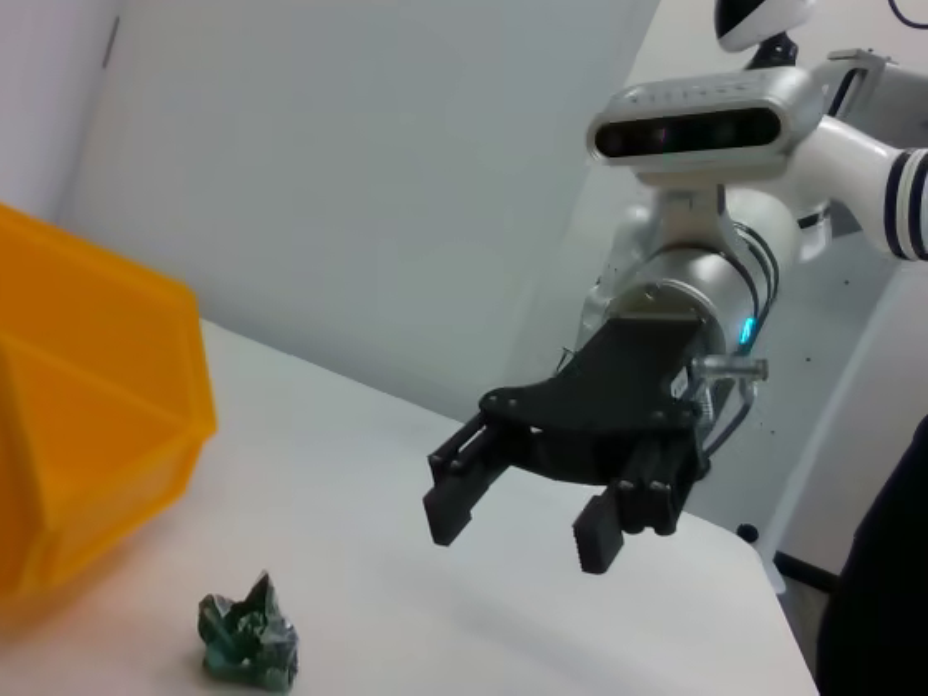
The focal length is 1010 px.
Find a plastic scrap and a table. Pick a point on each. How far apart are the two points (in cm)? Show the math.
Plastic scrap: at (249, 642), depth ≈ 40.7 cm
Table: at (363, 529), depth ≈ 58.0 cm
Difference across the image ≈ 4.2 cm
Depth difference = 58.0 - 40.7 = 17.3 cm
Distance = sqrt(difference across the image^2 + depth difference^2) = sqrt(4.2^2 + 17.3^2) = 17.8 cm
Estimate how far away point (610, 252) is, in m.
2.426
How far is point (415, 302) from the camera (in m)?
0.834
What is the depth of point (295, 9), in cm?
80.4
